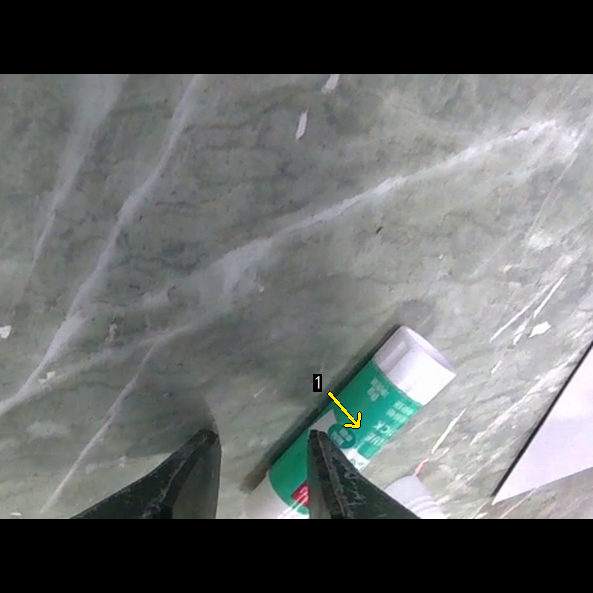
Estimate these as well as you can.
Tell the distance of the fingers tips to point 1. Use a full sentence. From the fingertips, the distance to point 1 comes to 27mm.
